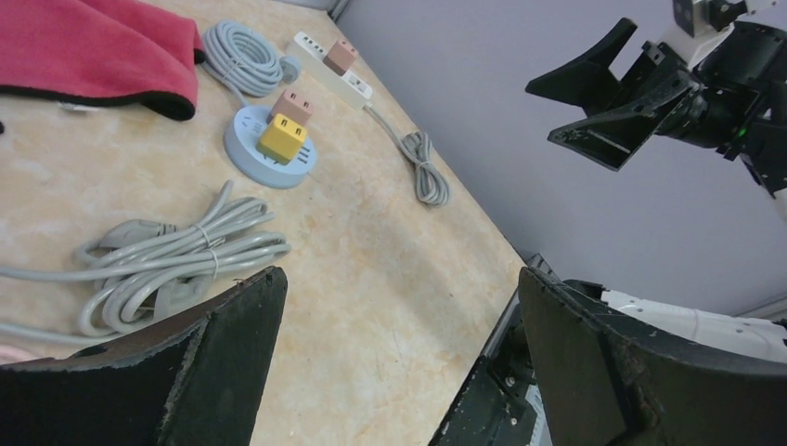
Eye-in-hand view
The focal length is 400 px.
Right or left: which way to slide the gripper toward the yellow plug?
left
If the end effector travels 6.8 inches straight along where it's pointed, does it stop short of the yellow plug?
yes
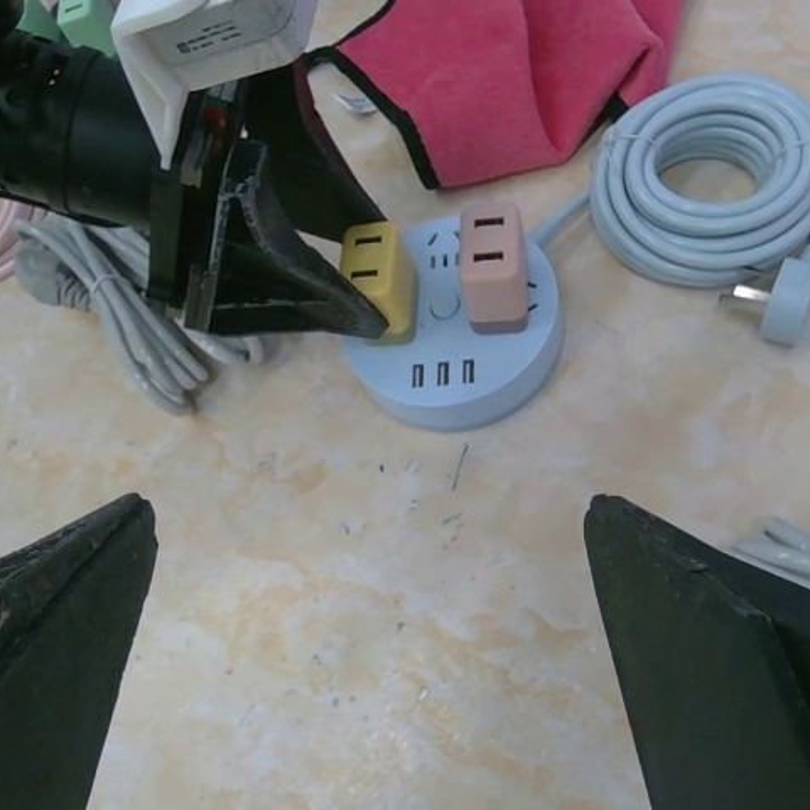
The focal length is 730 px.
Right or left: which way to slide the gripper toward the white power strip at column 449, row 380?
right
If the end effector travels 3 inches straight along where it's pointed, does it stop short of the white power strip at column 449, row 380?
yes
